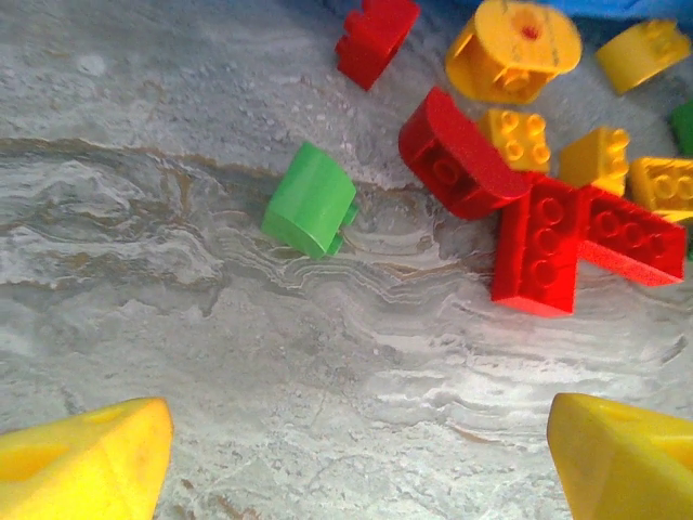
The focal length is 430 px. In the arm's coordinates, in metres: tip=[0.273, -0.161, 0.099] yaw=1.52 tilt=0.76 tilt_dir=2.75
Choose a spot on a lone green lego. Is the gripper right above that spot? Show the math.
Lone green lego: pixel (311, 199)
Spot straight below the gripper: (294, 400)
Gap right in the picture ≈ -0.002 m
Gap up in the picture ≈ 0.074 m
Picture right, in the arm's axes = (cos(yaw), sin(yaw)) = (cos(1.52), sin(1.52)) = (0.051, 0.999)
Picture up, in the arm's axes = (-sin(yaw), cos(yaw)) = (-0.999, 0.051)
Move = gap right * picture right + gap up * picture up = -0.002 * (0.051, 0.999) + 0.074 * (-0.999, 0.051) = (-0.074, 0.002) m
Target = tip + move = (0.273, -0.161) + (-0.074, 0.002) = (0.199, -0.159) m
Length of the move = sqrt((-0.074)^2 + 0.002^2) = 0.074 m
Lined up (within 0.02 m)? 0.074 >= 0.02, so no
